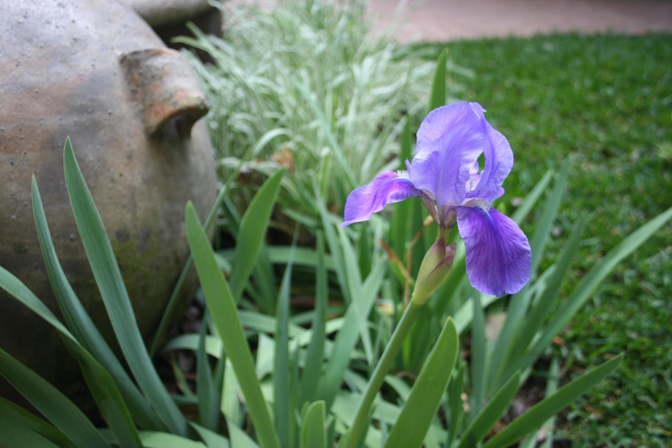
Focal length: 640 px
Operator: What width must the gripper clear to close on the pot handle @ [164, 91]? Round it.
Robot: ~5 cm
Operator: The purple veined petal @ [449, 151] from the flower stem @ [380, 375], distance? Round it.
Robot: ~12 cm
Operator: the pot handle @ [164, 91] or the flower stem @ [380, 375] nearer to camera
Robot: the flower stem
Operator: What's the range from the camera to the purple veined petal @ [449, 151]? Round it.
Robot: ~30 cm
